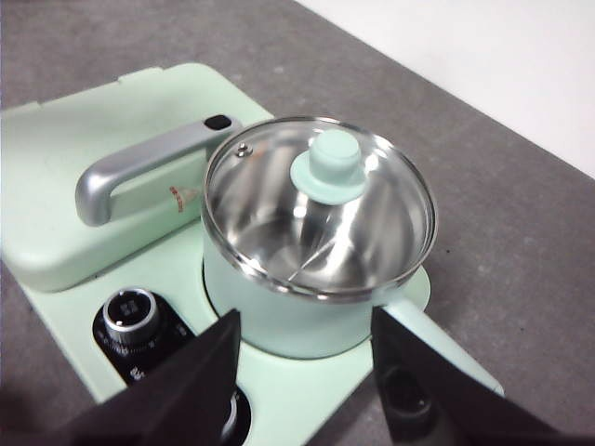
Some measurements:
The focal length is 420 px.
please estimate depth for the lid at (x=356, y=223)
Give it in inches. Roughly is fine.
13 in or so.
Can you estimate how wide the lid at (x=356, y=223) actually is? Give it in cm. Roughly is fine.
15 cm wide.
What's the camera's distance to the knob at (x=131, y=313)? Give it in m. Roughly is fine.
I'd say 0.28 m.
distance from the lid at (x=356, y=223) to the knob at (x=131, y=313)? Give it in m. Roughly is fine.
Roughly 0.17 m in a straight line.
